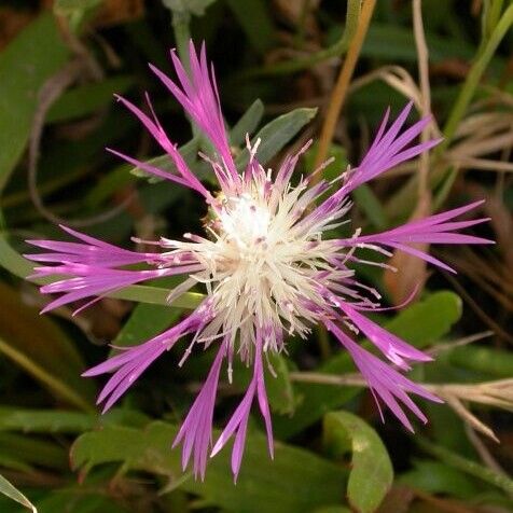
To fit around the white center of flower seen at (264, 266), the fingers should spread 1.8 cm.
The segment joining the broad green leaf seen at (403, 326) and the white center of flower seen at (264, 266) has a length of 3.9 cm.
